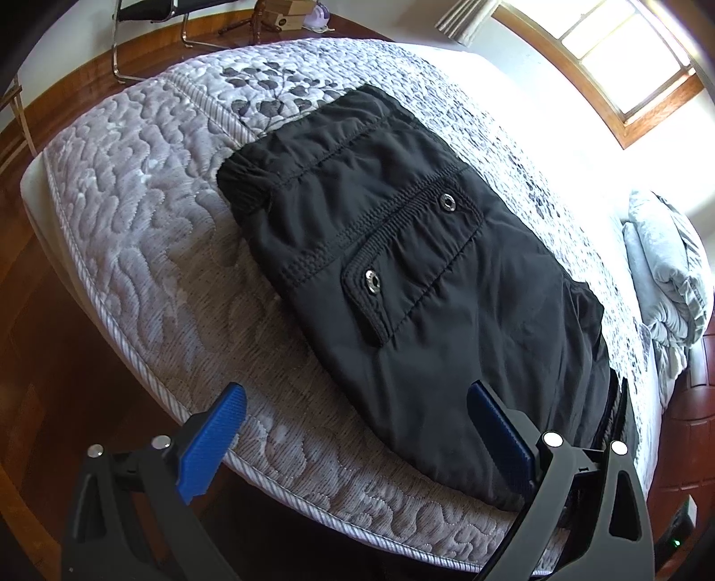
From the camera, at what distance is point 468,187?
0.167m

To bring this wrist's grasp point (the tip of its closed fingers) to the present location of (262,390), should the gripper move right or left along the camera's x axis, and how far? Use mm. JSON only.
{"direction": "left", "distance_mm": 48}

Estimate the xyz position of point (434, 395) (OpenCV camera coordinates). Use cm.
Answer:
(3.9, 4.8, 13.0)

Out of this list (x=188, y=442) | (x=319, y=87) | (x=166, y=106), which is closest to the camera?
(x=188, y=442)

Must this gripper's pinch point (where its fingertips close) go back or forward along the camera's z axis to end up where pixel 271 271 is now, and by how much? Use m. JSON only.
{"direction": "back", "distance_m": 0.025}

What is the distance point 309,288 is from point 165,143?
6.68 inches

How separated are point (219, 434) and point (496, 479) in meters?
0.165

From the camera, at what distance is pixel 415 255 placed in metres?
0.144

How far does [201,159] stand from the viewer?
14.9 centimetres

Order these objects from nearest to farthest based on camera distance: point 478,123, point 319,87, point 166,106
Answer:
point 166,106
point 319,87
point 478,123

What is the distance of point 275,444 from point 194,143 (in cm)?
20.5

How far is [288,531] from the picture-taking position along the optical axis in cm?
10.6

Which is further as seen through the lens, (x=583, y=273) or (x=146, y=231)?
(x=583, y=273)

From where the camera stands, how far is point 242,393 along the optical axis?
0.103m

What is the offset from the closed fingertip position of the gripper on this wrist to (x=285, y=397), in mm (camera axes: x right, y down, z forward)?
(-37, 15, 2)

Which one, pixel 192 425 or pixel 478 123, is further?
pixel 478 123

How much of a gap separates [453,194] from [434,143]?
0.048 metres

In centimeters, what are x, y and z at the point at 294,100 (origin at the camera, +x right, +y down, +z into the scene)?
(-5.7, -18.1, 19.4)

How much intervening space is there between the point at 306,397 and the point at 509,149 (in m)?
0.565

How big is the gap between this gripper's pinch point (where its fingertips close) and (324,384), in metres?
0.022

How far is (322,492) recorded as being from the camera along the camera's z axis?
12.2 cm

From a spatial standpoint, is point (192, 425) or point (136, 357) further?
point (136, 357)

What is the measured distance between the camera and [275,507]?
0.362 feet

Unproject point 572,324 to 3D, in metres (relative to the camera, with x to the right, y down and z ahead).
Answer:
(0.193, 0.021, 0.189)

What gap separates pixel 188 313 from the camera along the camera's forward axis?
0.123 m

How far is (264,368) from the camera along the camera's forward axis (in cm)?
13.1

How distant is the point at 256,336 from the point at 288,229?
0.059 meters
